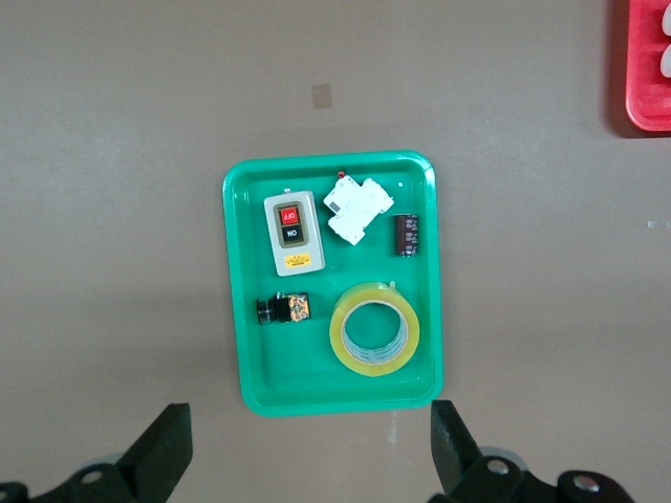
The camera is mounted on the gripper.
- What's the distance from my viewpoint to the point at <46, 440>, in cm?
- Approximately 56.5 cm.
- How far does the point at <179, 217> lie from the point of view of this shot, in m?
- Approximately 0.531 m.
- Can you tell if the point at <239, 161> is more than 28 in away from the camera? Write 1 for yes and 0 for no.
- 0
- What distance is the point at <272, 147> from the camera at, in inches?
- Approximately 20.5 in.
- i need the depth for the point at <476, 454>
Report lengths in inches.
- Approximately 4.5 in.
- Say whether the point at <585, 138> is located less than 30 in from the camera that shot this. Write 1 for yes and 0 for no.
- 1
